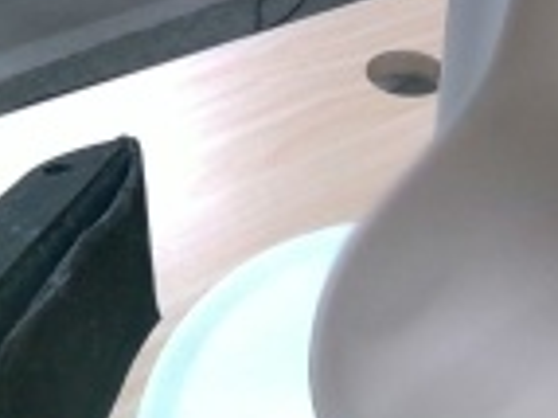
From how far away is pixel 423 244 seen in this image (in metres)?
0.163

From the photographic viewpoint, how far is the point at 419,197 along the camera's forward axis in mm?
159

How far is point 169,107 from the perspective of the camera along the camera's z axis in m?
0.475

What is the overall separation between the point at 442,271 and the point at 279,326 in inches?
7.44

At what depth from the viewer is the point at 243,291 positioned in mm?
363

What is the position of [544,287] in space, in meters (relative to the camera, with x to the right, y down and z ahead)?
(0.053, 0.016, 0.165)

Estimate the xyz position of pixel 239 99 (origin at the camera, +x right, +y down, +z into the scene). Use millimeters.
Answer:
(-20, -62, 482)

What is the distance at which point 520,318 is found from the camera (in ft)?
0.549

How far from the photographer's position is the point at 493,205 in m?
0.159

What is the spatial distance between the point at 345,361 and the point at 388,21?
1.339ft

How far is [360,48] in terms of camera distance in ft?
1.708

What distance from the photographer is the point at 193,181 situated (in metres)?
0.430

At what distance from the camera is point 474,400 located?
0.170m

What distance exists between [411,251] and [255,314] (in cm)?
19.6

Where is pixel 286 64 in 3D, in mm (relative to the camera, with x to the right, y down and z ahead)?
(6, -87, 508)
